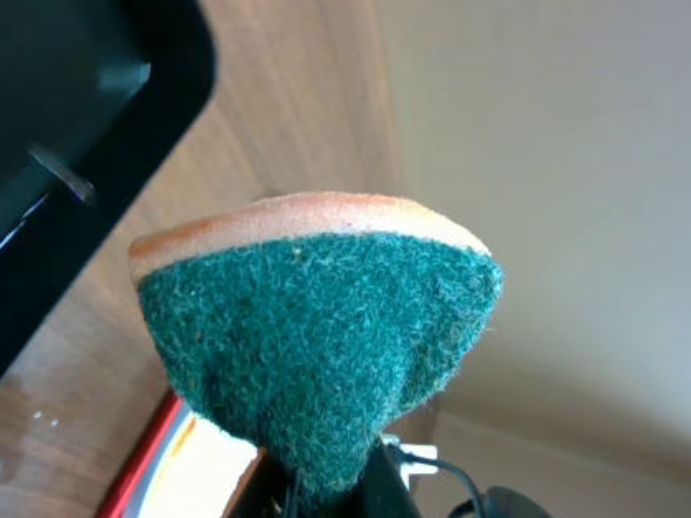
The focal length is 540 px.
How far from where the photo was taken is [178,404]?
1.039 feet

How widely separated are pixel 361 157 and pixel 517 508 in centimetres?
33.2

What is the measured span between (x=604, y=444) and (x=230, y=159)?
1.03 metres

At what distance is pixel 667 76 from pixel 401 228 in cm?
46.5

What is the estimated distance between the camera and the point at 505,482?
44.85 inches

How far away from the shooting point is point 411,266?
7.9 centimetres

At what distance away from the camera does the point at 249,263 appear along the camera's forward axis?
0.244 ft

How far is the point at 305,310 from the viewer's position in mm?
76

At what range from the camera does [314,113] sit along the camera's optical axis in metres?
0.42

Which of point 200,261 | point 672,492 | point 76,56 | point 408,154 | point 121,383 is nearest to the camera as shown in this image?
point 200,261

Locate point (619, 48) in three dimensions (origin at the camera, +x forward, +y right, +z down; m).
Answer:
(0.440, 0.221, -0.170)

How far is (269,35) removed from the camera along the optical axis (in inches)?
13.89

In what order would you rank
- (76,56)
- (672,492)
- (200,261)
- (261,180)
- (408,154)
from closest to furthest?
(200,261) → (76,56) → (261,180) → (408,154) → (672,492)

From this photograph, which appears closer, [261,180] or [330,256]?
[330,256]

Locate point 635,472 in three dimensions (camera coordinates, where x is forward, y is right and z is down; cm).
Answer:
(108.2, 58.5, 43.1)

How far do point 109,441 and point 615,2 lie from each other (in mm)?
462

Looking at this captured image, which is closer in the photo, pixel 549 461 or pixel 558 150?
pixel 558 150

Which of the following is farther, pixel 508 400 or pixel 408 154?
pixel 508 400

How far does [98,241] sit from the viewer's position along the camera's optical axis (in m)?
0.20

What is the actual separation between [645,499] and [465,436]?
0.36 m

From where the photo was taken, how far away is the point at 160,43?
24.5cm

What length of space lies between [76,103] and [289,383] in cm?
20.0

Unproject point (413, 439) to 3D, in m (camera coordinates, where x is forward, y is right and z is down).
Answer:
(1.028, 0.129, 0.348)
